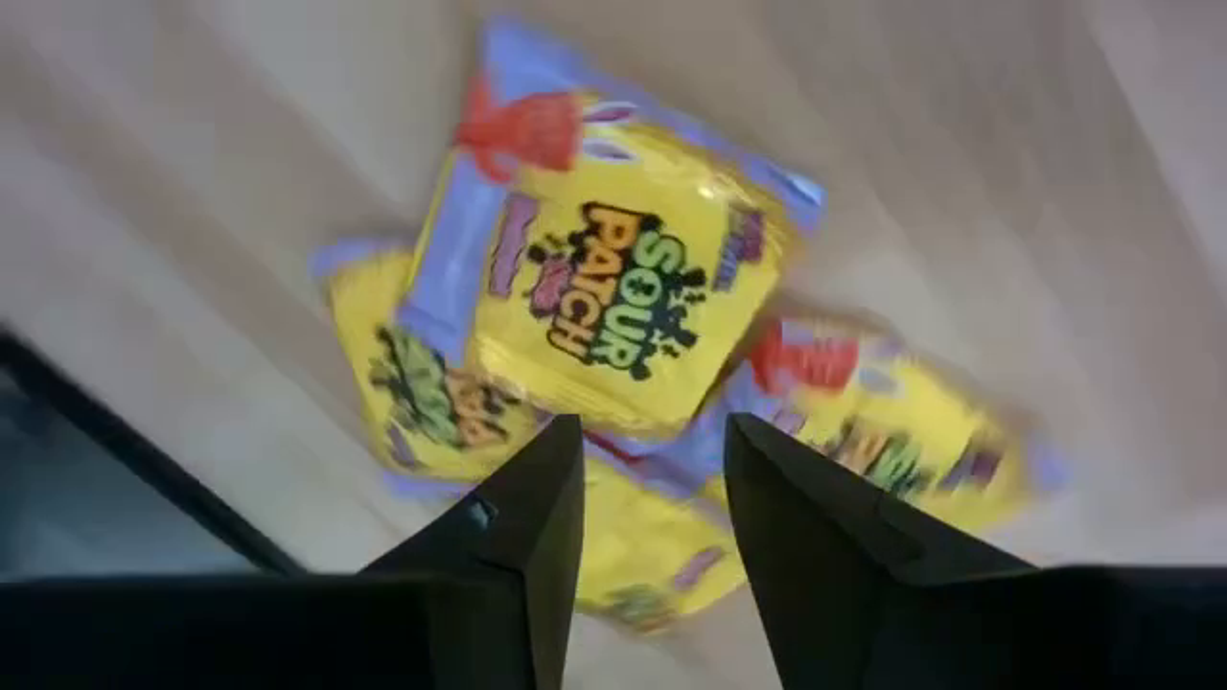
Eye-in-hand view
The estimated width of the yellow candy packet at (616, 229) is 8 centimeters.
The estimated depth of the yellow candy packet at (616, 229) from the camera is 14 centimeters.
